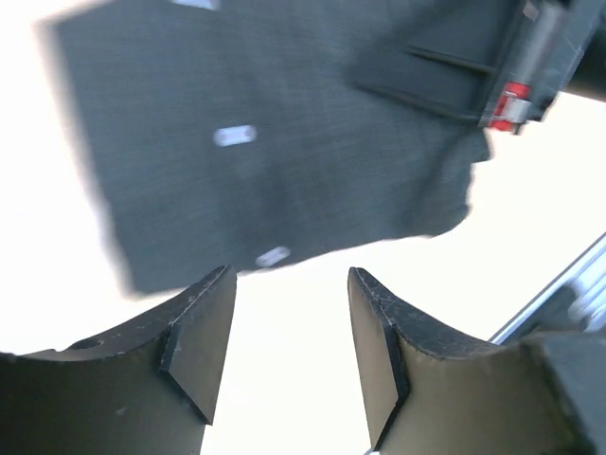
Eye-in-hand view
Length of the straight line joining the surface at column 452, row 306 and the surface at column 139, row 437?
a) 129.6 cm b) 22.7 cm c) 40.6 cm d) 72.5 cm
c
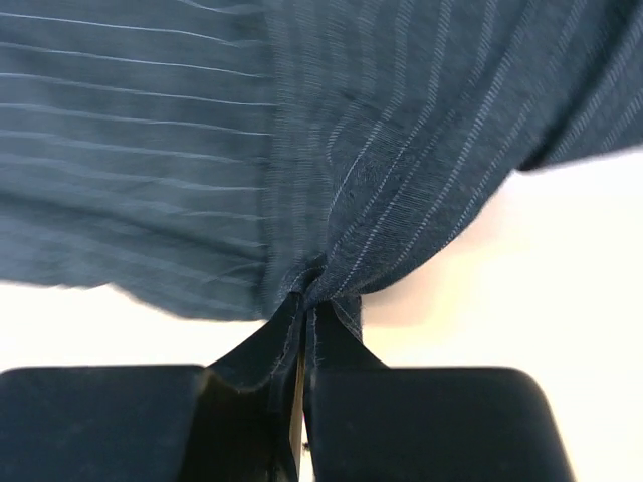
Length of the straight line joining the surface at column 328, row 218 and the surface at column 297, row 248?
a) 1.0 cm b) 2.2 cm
b
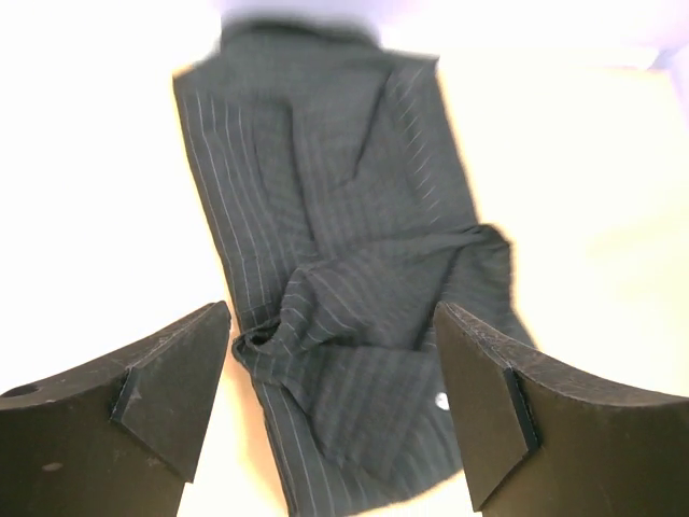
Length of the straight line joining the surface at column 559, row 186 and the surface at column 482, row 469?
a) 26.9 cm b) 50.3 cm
b
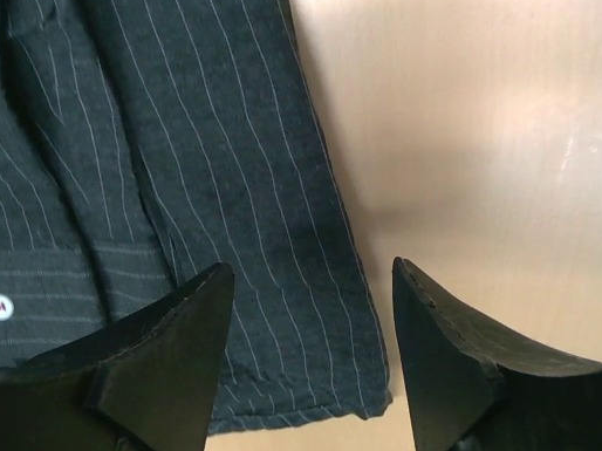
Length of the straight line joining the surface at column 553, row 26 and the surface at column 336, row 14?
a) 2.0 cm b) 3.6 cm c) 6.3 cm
c
